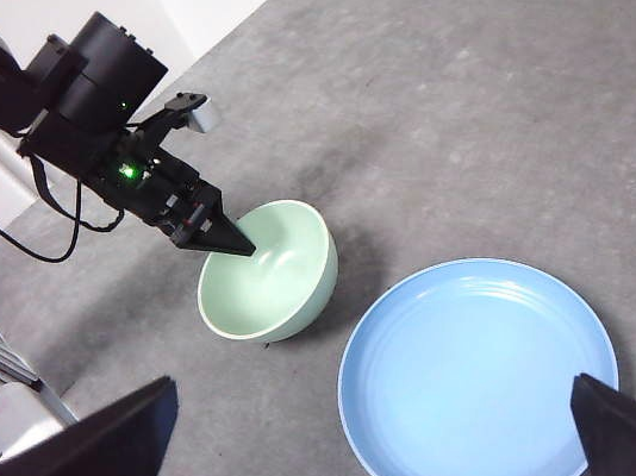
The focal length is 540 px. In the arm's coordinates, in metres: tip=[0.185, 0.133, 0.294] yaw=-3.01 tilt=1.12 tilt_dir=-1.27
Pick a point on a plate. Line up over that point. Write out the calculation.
Plate: at (478, 386)
Spot straight below the gripper: below the picture
Offset right in the picture ≈ -0.007 m
Offset up in the picture ≈ 0.138 m
Picture right, in the arm's axes = (cos(yaw), sin(yaw)) = (cos(-3.01), sin(-3.01)) = (-0.991, -0.131)
Picture up, in the arm's axes = (-sin(yaw), cos(yaw)) = (0.131, -0.991)
Move = offset right × picture right + offset up × picture up = -0.007 × (-0.991, -0.131) + 0.138 × (0.131, -0.991) = (0.025, -0.136) m
New position = tip + move = (0.185, 0.133) + (0.025, -0.136) = (0.210, -0.003) m
Length of the move = √(0.025² + (-0.136)²) = 0.138 m
Lined up already (within 0.02 m)? 0.138 ≥ 0.02, so no
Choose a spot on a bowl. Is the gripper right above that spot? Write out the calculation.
Bowl: at (282, 271)
Spot straight below the gripper: below the picture
Offset right in the picture ≈ -0.174 m
Offset up in the picture ≈ 0.277 m
Picture right, in the arm's axes = (cos(yaw), sin(yaw)) = (cos(-3.01), sin(-3.01)) = (-0.991, -0.131)
Picture up, in the arm's axes = (-sin(yaw), cos(yaw)) = (0.131, -0.991)
Move = offset right × picture right + offset up × picture up = -0.174 × (-0.991, -0.131) + 0.277 × (0.131, -0.991) = (0.209, -0.252) m
New position = tip + move = (0.185, 0.133) + (0.209, -0.252) = (0.394, -0.119) m
Length of the move = √(0.209² + (-0.252)²) = 0.327 m
Lined up (within 0.02 m)? 0.327 ≥ 0.02, so no
